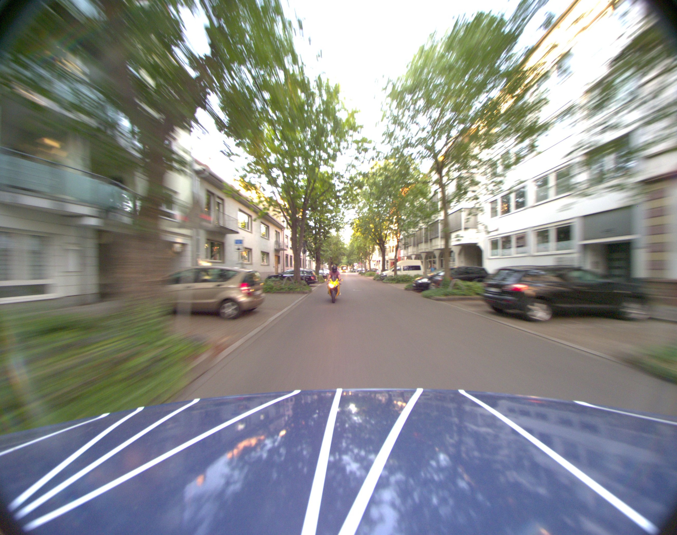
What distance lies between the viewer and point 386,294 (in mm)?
14508

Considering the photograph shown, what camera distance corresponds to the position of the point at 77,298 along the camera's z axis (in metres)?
7.91

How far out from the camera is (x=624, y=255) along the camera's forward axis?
33.6ft

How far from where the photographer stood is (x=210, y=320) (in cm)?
751

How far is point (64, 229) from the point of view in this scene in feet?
24.5

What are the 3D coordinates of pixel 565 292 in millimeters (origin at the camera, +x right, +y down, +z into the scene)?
(6176, 621, 6513)

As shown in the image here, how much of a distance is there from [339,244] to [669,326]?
4631 cm

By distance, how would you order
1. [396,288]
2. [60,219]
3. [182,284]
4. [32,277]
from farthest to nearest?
1. [396,288]
2. [60,219]
3. [32,277]
4. [182,284]

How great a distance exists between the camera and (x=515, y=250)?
606 inches

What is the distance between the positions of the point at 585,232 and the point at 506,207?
7301mm

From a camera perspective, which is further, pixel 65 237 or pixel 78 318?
pixel 65 237

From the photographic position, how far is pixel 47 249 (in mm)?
7262

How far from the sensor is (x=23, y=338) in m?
3.08

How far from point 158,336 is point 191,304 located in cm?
397

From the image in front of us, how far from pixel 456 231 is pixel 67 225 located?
75.7 feet

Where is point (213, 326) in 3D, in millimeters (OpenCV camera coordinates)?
(-3664, 1621, 6894)

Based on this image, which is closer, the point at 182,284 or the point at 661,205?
the point at 182,284

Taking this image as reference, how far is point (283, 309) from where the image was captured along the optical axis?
9665 mm

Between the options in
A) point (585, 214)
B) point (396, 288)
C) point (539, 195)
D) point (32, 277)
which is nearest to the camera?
point (32, 277)

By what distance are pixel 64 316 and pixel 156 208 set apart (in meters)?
7.16

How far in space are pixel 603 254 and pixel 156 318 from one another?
16.7 m

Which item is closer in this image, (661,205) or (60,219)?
(60,219)

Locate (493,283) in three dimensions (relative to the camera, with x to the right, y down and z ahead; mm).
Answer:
(4931, 426, 7613)
